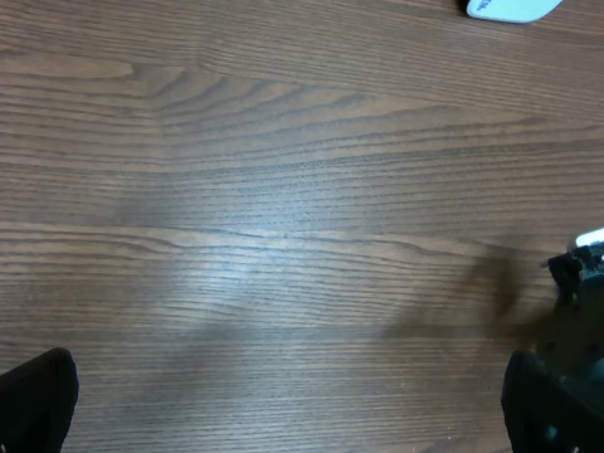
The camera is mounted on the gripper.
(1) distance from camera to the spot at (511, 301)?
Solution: ~36 centimeters
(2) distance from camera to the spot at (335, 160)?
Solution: ~33 centimeters
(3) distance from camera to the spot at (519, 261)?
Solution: ~37 centimeters
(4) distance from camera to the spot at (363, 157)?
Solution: ~34 centimeters
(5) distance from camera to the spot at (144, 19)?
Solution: ~30 centimeters
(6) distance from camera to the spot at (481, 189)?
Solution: ~37 centimeters
